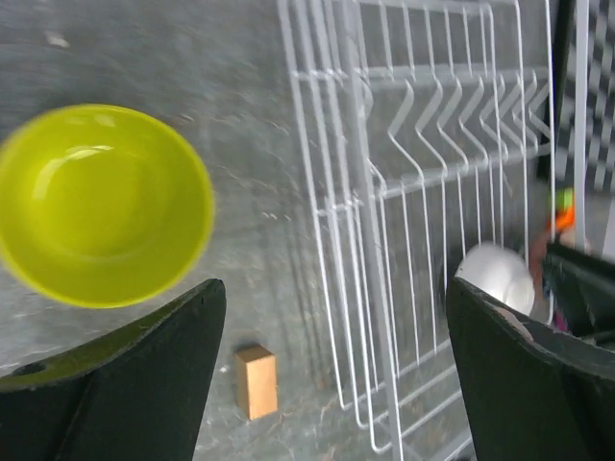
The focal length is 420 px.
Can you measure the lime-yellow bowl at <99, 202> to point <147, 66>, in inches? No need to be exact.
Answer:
Best guess: 4 in.
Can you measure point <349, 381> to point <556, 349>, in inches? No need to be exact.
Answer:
Best guess: 14 in.
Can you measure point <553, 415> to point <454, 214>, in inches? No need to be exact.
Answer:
Best guess: 17 in.
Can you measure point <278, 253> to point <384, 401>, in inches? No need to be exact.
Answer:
Best guess: 9 in.
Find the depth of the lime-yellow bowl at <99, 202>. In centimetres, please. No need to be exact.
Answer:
Around 27 cm.
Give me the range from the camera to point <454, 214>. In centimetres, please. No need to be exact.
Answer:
Close to 48 cm.
